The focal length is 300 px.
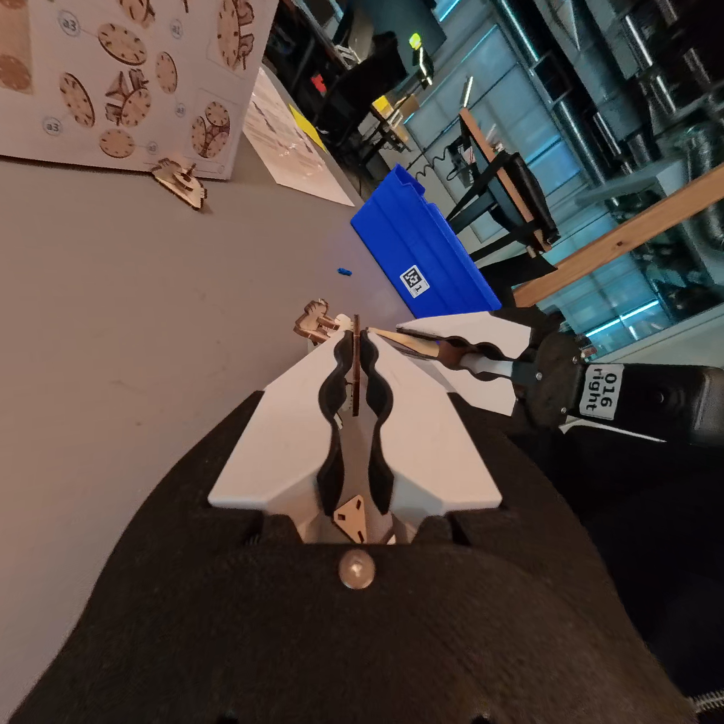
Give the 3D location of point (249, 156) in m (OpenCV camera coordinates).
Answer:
(-0.117, -0.214, 0.316)

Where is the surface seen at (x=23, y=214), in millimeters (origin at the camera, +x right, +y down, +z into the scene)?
(-143, -62, 129)

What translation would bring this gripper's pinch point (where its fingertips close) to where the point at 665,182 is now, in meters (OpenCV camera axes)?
(3.080, -1.810, 2.932)

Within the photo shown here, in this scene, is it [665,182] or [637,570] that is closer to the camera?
[637,570]

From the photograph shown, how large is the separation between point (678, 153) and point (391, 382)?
487.2 centimetres

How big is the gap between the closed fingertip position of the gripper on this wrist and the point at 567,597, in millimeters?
120

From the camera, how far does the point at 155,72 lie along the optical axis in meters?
0.162

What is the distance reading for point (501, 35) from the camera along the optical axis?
4.942m

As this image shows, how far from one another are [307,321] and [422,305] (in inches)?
13.87

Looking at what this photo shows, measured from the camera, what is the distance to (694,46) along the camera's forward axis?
2.744 meters

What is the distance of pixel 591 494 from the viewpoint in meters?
0.329

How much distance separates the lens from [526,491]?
0.219 feet

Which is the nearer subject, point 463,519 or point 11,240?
point 463,519

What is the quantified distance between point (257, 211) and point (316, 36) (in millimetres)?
2195

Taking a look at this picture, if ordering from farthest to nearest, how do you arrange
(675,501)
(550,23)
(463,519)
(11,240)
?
(550,23), (675,501), (11,240), (463,519)

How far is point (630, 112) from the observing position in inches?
144.99

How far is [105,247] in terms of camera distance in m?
0.149

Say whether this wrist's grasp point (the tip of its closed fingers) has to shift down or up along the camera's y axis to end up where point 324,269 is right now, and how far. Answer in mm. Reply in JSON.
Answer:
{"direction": "up", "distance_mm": 83}

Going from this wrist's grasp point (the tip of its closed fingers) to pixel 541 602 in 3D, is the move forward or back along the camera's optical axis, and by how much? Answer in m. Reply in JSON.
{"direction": "back", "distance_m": 0.106}

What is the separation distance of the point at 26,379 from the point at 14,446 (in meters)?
0.024

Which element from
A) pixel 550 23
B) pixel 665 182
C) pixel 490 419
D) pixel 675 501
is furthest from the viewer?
pixel 550 23

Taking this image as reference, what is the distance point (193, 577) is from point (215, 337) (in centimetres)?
14.4

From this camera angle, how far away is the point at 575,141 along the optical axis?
488.5 cm

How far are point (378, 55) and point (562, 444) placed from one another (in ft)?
7.410

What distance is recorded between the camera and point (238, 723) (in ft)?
0.121

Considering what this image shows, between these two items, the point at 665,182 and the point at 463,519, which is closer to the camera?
the point at 463,519

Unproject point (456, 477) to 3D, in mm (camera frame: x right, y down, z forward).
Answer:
(22, 26, 69)
